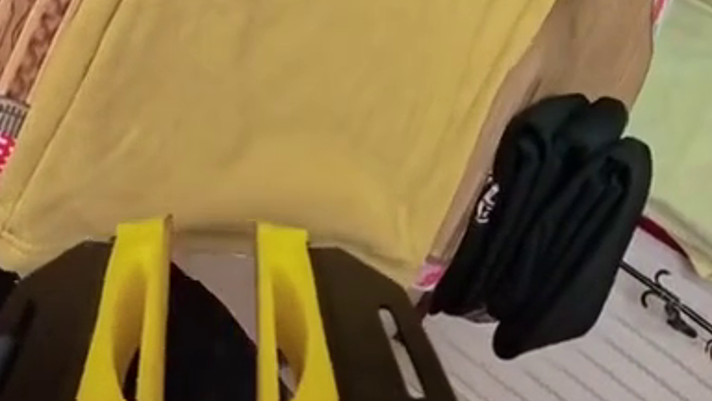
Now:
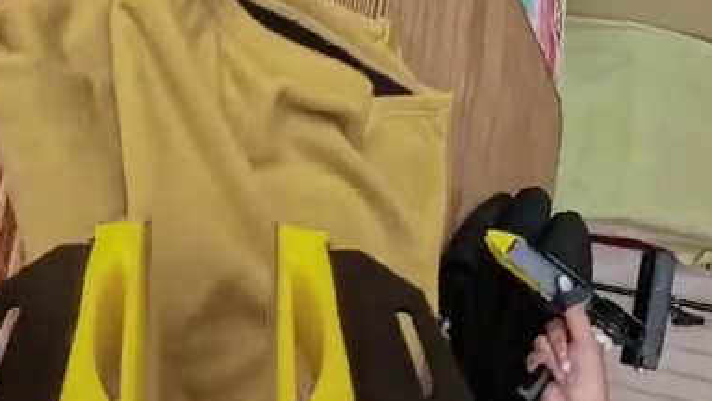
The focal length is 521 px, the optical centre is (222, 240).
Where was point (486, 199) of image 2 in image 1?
[564, 93]
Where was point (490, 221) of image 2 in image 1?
[561, 115]
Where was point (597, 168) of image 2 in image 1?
[659, 140]
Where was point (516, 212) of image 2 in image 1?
[593, 110]
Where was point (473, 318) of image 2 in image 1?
[525, 191]
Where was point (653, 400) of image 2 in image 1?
[622, 390]
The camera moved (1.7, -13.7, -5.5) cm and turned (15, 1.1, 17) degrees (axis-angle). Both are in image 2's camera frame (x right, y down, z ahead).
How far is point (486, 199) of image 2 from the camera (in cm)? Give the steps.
Match in image 1: (564, 93)
Lens distortion: too large to triangulate
Estimated depth ≈ 93.0 cm
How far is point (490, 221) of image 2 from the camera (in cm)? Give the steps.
Match in image 1: (561, 115)
Lens distortion: too large to triangulate
Estimated depth ≈ 84.2 cm
